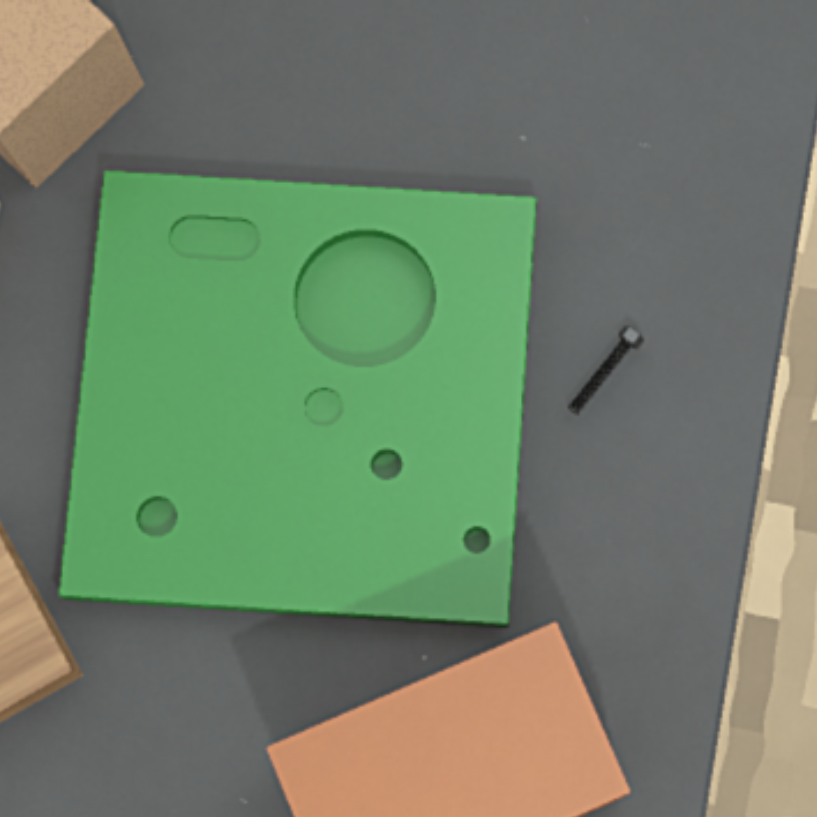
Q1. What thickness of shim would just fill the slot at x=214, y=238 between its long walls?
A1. about 1.6 cm

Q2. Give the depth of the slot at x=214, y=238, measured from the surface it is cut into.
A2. about 0.3 cm

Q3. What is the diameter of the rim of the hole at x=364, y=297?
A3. about 5.1 cm

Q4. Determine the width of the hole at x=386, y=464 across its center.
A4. about 1.1 cm

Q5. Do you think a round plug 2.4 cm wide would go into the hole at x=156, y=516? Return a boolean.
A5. false

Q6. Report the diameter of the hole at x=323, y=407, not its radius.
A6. about 1.4 cm

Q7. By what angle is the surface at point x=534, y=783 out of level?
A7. about 0°

